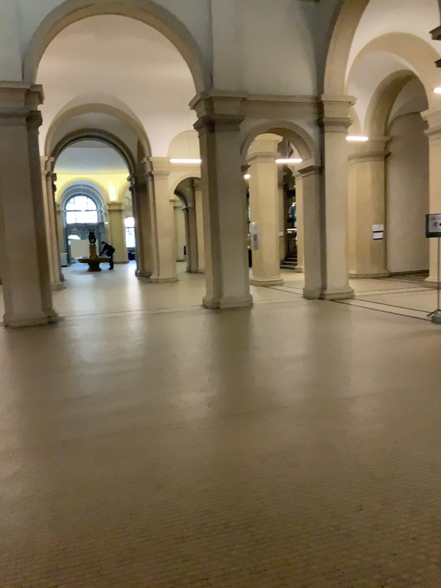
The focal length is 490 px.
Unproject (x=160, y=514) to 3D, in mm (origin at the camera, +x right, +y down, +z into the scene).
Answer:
(-331, 1279, 2748)

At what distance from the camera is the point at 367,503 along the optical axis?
278cm

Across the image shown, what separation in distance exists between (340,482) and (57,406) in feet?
8.97

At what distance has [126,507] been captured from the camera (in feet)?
9.27

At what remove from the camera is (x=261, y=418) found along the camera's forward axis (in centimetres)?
413

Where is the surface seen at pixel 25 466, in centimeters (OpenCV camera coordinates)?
(-135, 125, 340)

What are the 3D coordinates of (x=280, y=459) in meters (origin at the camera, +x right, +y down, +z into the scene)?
(0.42, 1.19, 3.37)

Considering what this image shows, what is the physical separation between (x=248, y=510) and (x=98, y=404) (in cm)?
224

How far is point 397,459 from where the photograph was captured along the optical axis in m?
3.29

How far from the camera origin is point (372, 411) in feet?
13.6

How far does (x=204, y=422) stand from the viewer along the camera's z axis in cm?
407

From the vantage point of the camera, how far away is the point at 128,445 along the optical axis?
366 cm

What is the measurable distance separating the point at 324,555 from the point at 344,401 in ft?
7.07

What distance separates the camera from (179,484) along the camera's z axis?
3066 millimetres

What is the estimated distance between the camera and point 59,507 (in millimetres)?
2850
